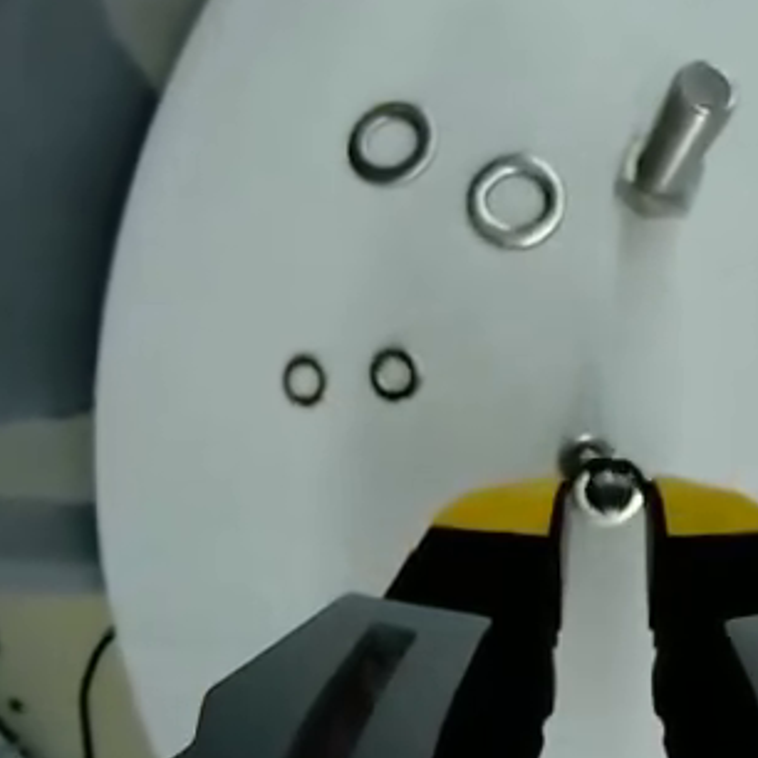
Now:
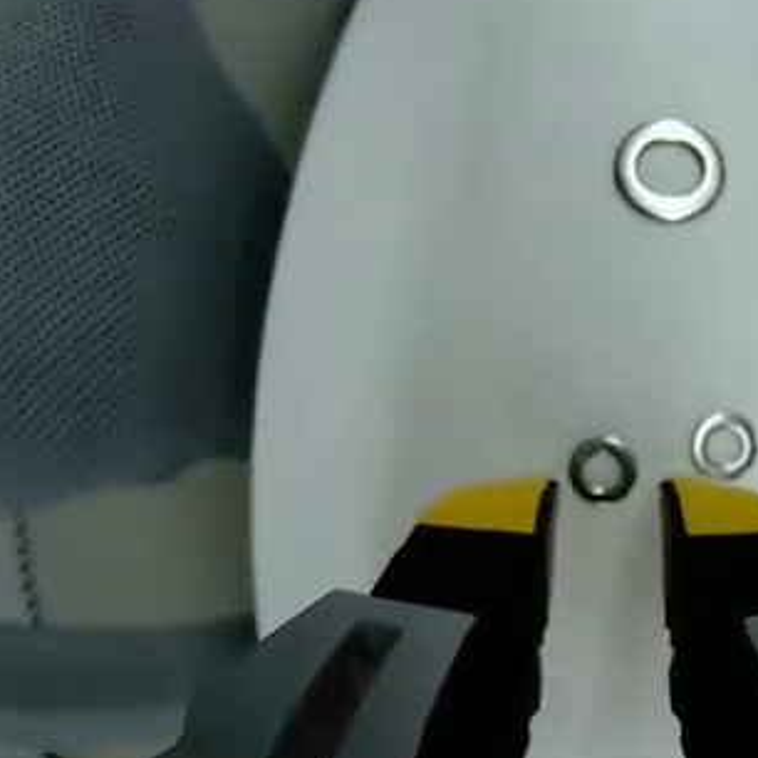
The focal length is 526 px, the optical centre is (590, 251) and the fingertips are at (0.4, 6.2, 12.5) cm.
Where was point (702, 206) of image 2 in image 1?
[414, 173]
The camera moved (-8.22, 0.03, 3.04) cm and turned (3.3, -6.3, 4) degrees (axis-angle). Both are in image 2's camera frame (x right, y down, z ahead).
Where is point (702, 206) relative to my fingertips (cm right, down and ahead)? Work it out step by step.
Match in image 1: (414, 173)
Lens distortion: small
Corrected for the turn = (414, 173) rotated by (-3.3, 6.3, -4) degrees = (473, 216)
Parallax in x = 473 − 702 = -229 px
Pixels from centre = 473 − 590 = -117 px
Depth = (focal length × move right − pixels from centre × move ahead) ÷ parallax = (526 × (-8.22) − (-117) × 3.04) ÷ (-229) = (-4323.72 − (-355.68)) ÷ (-229) = -3968.04 ÷ (-229) = 17.3 cm
Right of the camera = (x − centre x) × depth ÷ focal length = (702 − 590) × 17.3 ÷ 526 = 3.7 cm
Down from the camera = (y − centre y) × depth ÷ focal length = (206 − 251) × 17.3 ÷ 526 = -1.5 cm
From the fingertips = (right, down, depth) − fingertips = (3.7, -1.5, 17.3) − (0.4, 6.2, 12.5) = (3.3, -7.7, 4.8) cm
Would the fingertips close on that exact spot? no
